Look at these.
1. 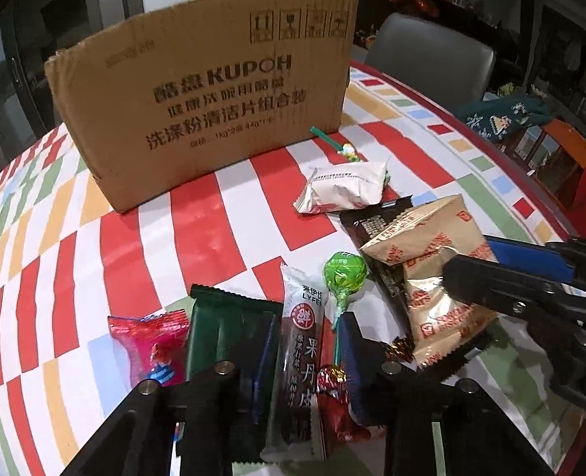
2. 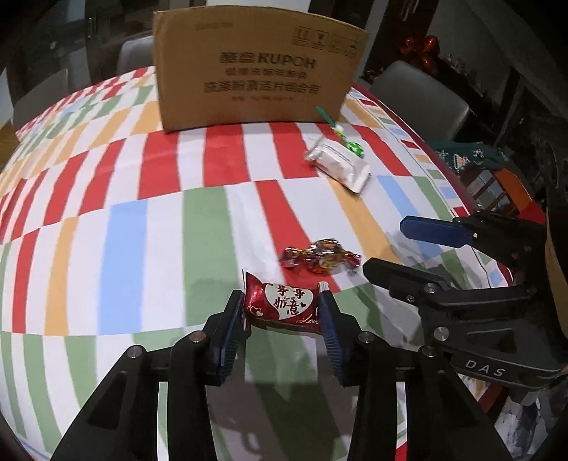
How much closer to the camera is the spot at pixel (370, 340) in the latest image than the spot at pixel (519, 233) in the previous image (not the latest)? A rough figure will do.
4 inches

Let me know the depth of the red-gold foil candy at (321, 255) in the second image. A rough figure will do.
about 6 inches

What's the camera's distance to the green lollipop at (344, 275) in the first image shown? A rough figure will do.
about 5 inches

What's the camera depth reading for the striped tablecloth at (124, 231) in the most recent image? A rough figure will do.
about 6 inches

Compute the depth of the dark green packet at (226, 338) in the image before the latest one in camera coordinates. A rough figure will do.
about 5 inches

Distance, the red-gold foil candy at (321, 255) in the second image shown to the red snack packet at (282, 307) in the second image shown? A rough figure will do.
about 2 inches

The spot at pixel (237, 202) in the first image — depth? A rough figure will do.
about 8 inches

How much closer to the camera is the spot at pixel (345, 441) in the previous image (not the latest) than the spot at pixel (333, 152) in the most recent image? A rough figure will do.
4 inches

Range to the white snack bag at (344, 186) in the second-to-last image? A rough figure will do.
about 6 inches

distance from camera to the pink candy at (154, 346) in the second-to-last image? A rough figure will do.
about 4 inches

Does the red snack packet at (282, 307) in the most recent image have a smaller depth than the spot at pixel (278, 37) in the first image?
yes

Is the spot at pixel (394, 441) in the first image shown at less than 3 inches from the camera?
yes

